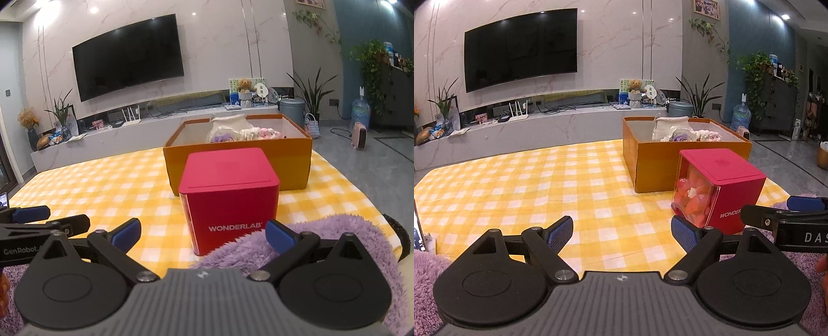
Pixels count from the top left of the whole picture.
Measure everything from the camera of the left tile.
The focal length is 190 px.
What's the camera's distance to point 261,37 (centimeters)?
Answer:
Approximately 155.6 centimeters.
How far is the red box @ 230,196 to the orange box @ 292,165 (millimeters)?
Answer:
Approximately 199 millimeters.
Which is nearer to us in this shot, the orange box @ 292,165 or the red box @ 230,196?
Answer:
The red box.
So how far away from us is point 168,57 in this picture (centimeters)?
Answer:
Approximately 158.2 centimeters.
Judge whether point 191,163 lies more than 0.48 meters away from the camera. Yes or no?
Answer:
No.
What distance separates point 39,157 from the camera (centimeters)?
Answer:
Approximately 184.8 centimeters.
